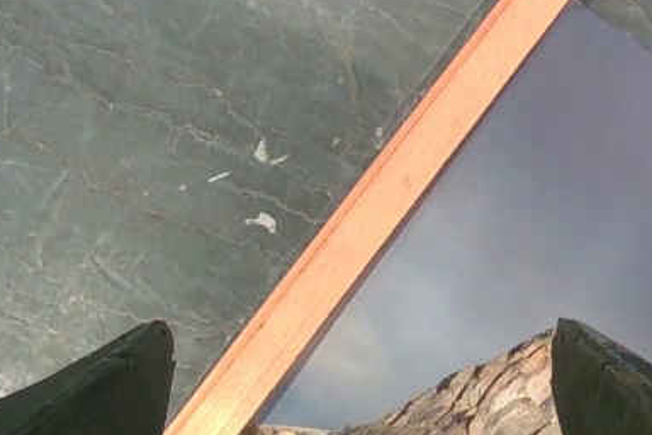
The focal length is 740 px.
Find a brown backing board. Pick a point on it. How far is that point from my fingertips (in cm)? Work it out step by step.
Where the fingertips would meet: pixel (359, 337), depth ≈ 14.9 cm
Brown backing board: pixel (270, 344), depth ≈ 24.0 cm
Forward = object depth − fingertip depth = 24.0 − 14.9 = 9.1 cm
Right of the fingertips ≈ -3.0 cm
Down from the fingertips ≈ 1.3 cm
Straight-line distance = √(forward² + right² + down²) = √(9.1² + (-3.0)² + 1.3²) = 9.7 cm
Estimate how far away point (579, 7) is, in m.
0.265
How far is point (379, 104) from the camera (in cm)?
26.4
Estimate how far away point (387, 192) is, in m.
0.250
